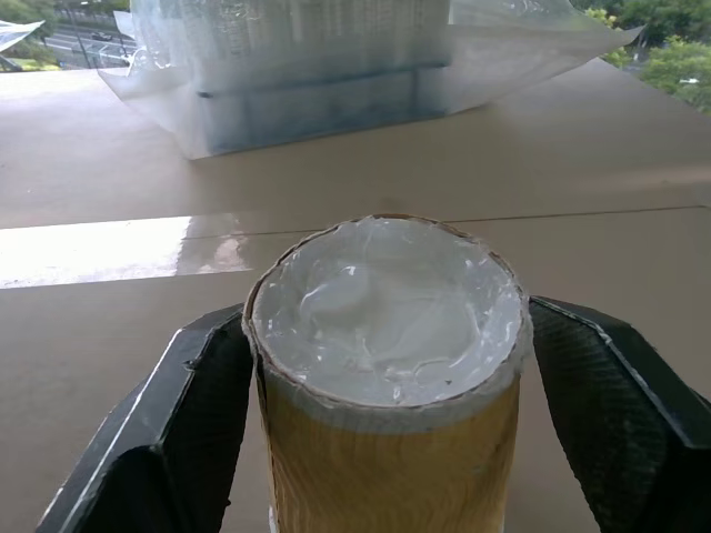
Guess how far the yellow-orange tapered paper cup at pixel column 390, row 366 is from the lens. Report lengths in metres. Leave out the unit. 0.07
i need the depth for the spot at column 459, row 444
Report lengths in metres. Leave out the unit. 0.07
So how far is the spot at column 384, row 278 from the yellow-orange tapered paper cup at pixel column 390, row 366 (metres)? Leave out the unit. 0.02
Of the spot at column 152, row 18 and the spot at column 353, row 481, which is a longer way from the camera? spot at column 152, row 18
Can you tell if the spot at column 384, row 278 is closer to the camera than the spot at column 44, row 395? Return a boolean. True
the spot at column 214, row 363 further than 0.031 m from cam
Return a boolean. True
How far is the spot at column 389, row 61 from me, looking through this camera (metres)? Leave out the unit. 0.36
